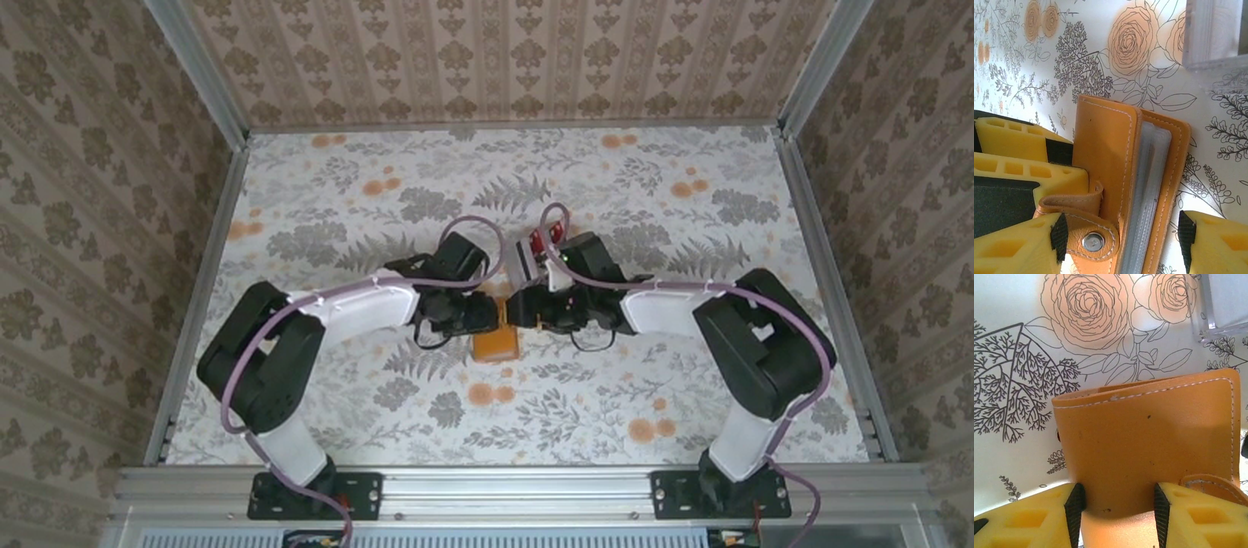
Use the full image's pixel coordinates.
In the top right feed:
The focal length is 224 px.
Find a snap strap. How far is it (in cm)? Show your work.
Location: (1090, 239)
Opposite edges: (1065, 194), (1087, 259)
Size in pixels = sqrt((1087 - 1065)^2 + (259 - 194)^2) = 69 px
Real size: about 2.9 cm
Distance from the camera = focal length * real size / size in pixels = 224 * 2.9 / 69 = 9.4 cm
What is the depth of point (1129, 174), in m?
0.092
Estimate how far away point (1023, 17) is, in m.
0.239
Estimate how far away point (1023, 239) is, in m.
0.069
